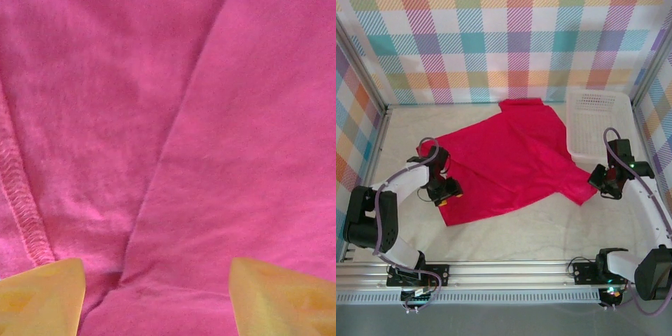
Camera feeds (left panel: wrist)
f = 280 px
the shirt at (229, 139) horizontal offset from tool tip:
Right: 2.6 centimeters
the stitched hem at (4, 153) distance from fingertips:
6.3 centimeters
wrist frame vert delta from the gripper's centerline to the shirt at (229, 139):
Up: 3.8 centimeters
